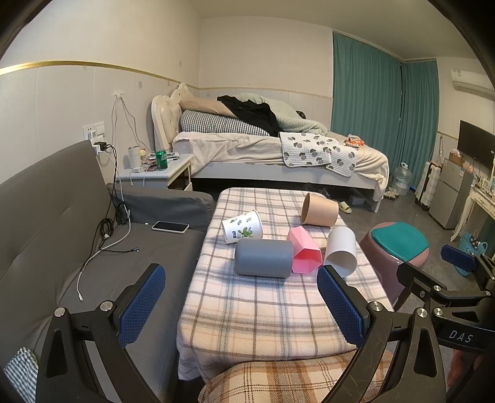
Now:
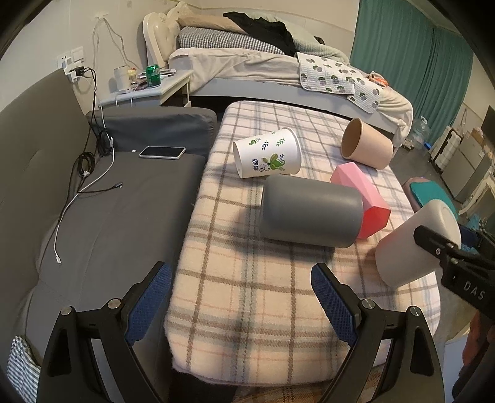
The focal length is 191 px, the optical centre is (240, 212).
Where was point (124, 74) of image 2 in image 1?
[136, 154]
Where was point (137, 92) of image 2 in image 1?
[148, 173]
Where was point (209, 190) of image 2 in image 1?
[207, 251]
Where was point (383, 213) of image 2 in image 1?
[314, 252]
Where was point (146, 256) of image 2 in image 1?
[159, 302]
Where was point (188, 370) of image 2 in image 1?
[191, 344]
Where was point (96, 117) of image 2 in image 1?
[116, 190]
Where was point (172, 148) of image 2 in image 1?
[178, 225]
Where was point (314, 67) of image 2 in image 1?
[295, 144]
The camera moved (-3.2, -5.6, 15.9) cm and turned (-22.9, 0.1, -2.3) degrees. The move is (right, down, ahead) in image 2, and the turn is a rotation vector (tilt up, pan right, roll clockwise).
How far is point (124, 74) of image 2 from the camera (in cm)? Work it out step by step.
Same point in image 1: (136, 154)
Lens distortion: too large to triangulate
Estimated depth ≈ 65.5 cm
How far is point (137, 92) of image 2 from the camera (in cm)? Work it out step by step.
Same point in image 1: (148, 173)
Lens distortion: too large to triangulate
Estimated depth ≈ 66.7 cm
